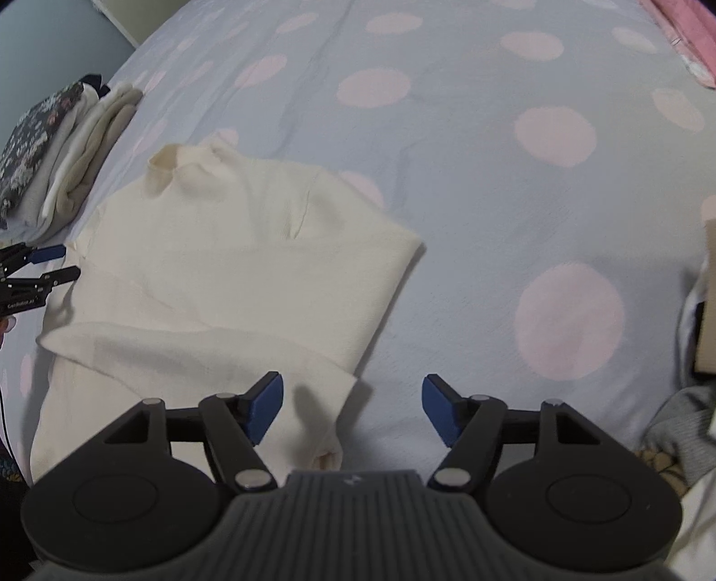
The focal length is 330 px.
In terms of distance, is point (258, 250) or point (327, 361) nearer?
point (327, 361)

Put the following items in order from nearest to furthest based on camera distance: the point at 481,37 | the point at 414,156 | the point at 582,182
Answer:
the point at 582,182
the point at 414,156
the point at 481,37

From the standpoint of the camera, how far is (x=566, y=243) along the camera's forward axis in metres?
0.184

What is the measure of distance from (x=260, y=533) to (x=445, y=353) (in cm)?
15.7

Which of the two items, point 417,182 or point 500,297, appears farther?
point 417,182

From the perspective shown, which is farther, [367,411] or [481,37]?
[481,37]

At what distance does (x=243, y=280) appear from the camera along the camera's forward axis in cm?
23.4

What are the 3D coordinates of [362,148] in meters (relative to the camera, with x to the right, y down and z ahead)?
(0.004, -0.115, 0.258)

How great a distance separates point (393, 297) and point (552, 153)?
165 mm

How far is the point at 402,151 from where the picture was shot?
0.246 metres

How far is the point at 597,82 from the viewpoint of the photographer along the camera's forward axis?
0.726 feet

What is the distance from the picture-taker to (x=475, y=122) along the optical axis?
0.238 m

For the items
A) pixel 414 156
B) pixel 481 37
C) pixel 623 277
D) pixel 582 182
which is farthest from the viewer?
pixel 481 37

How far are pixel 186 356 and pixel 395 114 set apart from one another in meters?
0.254

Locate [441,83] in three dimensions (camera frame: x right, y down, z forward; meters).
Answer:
(0.078, -0.192, 0.265)

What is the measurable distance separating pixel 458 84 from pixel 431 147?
88 millimetres

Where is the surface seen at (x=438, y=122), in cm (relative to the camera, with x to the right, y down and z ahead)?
(6.6, -13.8, 24.8)

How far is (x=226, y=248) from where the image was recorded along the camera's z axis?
257mm

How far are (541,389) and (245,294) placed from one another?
197mm

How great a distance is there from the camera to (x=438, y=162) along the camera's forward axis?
233mm

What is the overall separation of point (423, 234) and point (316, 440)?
14.2 centimetres

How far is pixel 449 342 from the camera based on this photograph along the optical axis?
0.608 feet

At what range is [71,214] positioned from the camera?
372 millimetres
